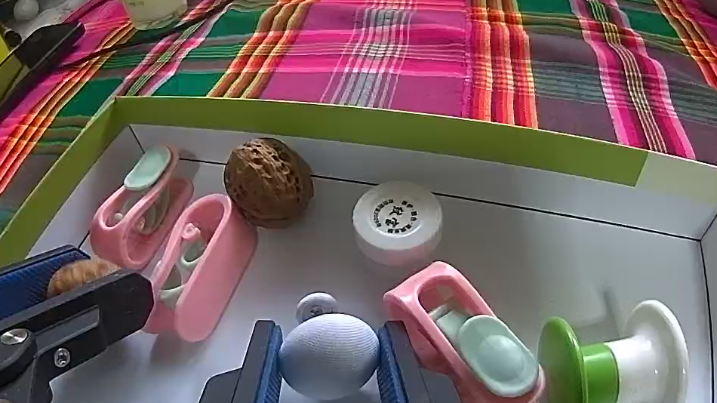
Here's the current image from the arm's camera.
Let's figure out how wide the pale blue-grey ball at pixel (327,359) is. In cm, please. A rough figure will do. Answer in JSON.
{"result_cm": 2}
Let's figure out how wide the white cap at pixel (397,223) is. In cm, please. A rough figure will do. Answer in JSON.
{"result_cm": 3}
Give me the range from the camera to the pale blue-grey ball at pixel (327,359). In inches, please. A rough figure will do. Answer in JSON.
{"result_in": 4}
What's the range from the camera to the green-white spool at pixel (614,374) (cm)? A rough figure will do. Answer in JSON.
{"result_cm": 8}
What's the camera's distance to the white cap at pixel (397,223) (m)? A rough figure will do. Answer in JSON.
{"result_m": 0.13}
